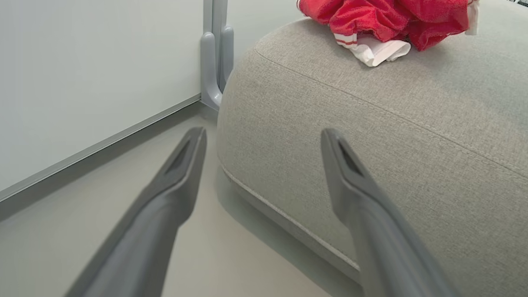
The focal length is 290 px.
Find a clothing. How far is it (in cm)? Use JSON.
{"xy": [389, 3], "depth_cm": 34.7}
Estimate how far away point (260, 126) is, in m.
0.401
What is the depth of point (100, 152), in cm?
64.6
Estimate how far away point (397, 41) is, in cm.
36.1
